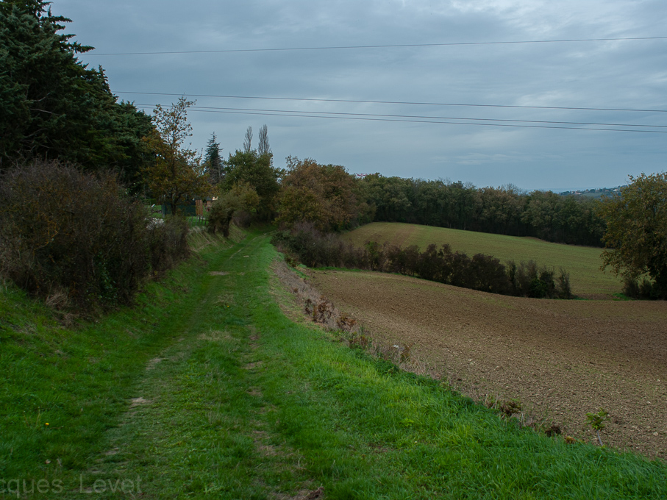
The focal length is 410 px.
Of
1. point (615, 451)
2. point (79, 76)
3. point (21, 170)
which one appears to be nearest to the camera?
point (615, 451)

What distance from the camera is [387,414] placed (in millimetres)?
5883

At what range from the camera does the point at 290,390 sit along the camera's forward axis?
7250mm

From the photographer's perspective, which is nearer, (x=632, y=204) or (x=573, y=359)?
(x=573, y=359)

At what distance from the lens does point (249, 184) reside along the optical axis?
62464 mm

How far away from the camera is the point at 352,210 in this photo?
6936cm

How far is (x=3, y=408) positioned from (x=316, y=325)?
325 inches

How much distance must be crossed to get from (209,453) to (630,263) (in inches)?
1651

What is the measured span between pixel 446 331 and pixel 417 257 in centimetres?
2436

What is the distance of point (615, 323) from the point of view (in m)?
24.1

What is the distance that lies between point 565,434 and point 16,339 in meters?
9.39

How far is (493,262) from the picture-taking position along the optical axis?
38.6 meters

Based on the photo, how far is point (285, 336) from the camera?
35.6 feet

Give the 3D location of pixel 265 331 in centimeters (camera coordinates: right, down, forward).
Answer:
(-191, 232, 1169)

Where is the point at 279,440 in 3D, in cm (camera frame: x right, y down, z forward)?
(-72, 253, 550)

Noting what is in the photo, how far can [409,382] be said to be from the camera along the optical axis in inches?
284

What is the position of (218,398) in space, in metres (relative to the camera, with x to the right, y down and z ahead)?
(-1.89, 2.44, 6.77)

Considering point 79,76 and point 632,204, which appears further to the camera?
point 632,204

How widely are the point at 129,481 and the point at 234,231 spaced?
43.0 meters

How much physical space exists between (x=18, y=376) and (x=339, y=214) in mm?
52128

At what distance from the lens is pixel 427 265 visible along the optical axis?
40365 millimetres

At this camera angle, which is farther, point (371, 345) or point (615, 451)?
point (371, 345)

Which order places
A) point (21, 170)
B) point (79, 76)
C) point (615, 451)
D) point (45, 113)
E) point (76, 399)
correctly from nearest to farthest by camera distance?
point (615, 451) < point (76, 399) < point (21, 170) < point (45, 113) < point (79, 76)
